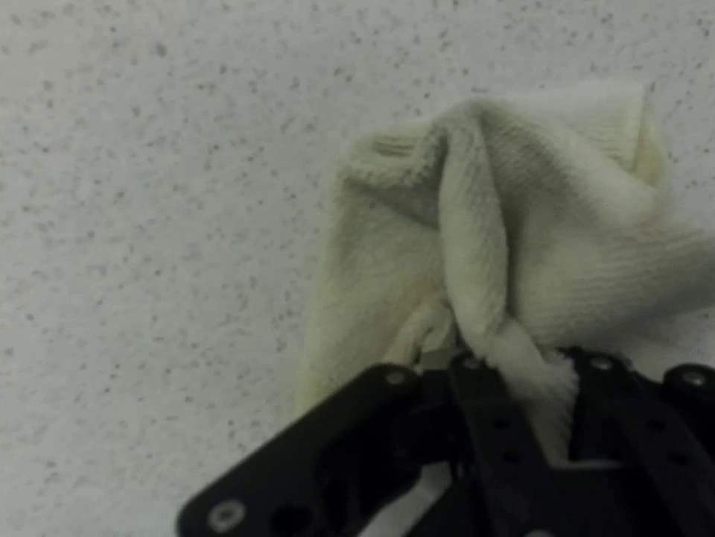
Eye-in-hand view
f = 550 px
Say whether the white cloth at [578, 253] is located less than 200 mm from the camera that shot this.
yes
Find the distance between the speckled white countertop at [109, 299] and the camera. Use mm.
172 mm
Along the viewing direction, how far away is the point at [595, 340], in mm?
153 mm
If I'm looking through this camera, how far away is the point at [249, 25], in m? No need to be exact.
0.15 m
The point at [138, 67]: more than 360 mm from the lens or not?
no
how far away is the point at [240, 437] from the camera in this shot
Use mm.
189 mm
